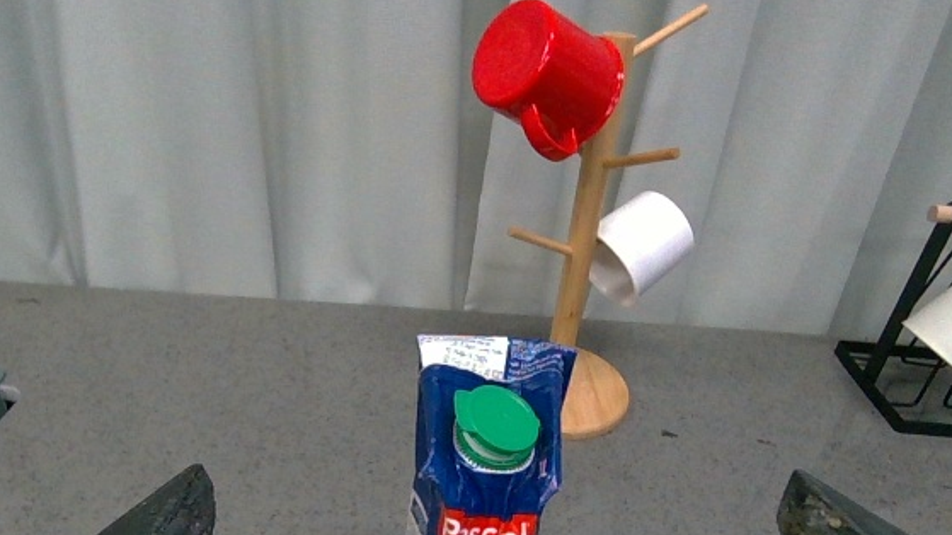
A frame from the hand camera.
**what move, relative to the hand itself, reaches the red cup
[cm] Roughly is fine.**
Go 6 cm to the right, 2 cm up and 34 cm forward.

